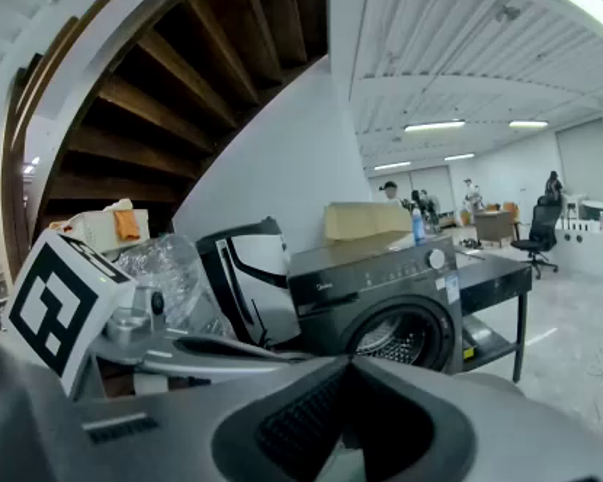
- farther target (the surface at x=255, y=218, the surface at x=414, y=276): The surface at x=255, y=218
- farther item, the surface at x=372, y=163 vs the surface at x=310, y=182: The surface at x=372, y=163
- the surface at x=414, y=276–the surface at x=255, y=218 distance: 4.9 feet
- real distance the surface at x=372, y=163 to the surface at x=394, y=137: 2.3 feet
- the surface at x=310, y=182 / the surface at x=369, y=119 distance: 7.9 feet
